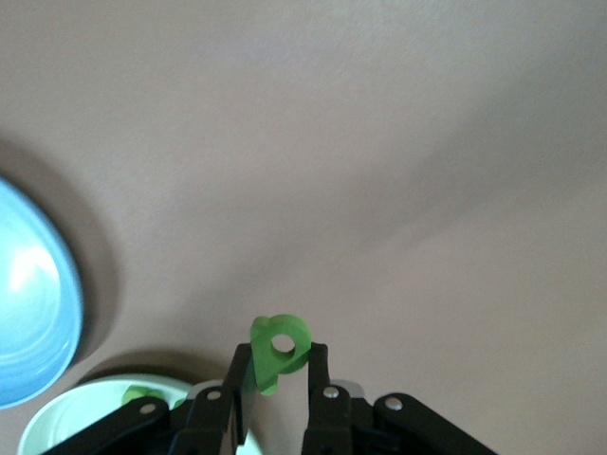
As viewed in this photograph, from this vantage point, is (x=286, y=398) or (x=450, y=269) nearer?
(x=450, y=269)

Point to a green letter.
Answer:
(281, 343)

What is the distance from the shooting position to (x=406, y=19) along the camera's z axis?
8.33 inches

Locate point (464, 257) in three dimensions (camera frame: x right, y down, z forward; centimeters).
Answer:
(11.1, 2.0, 25.5)

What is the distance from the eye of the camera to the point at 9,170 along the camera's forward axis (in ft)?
0.802

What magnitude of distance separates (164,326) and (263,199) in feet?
0.414

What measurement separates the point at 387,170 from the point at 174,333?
0.197 meters

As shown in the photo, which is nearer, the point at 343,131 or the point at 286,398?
the point at 343,131

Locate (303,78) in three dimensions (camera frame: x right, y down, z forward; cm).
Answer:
(-0.1, -9.2, 22.3)

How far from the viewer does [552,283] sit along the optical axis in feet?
0.852

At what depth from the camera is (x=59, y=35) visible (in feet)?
0.719

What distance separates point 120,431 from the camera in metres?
0.097

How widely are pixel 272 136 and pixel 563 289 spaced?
23.2 cm

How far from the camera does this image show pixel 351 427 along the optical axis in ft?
0.321

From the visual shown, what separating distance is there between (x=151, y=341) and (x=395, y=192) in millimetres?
214

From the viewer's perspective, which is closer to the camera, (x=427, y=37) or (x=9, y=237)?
(x=427, y=37)

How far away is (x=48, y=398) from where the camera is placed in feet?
0.983

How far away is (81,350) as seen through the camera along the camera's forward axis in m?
0.285
